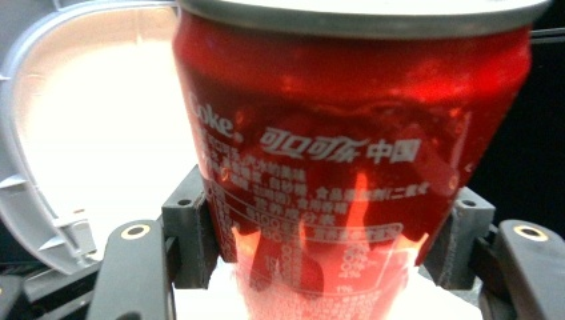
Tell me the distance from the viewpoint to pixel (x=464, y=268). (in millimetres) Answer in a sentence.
The camera sees pixel (x=464, y=268) at a depth of 76 millimetres.

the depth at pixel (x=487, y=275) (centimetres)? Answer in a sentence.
Relative to the camera, pixel (x=487, y=275) sits at a depth of 6.9 centimetres.

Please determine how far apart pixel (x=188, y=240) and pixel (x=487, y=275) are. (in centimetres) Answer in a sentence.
In the real scene, pixel (x=188, y=240) and pixel (x=487, y=275) are separated by 7.4 centimetres, point to point.

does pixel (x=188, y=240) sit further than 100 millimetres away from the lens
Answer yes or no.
no

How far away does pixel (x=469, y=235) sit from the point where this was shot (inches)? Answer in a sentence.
The estimated depth of pixel (x=469, y=235) from the camera is 2.9 inches.

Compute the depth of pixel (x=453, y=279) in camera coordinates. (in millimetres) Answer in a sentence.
The camera sees pixel (x=453, y=279) at a depth of 77 millimetres.

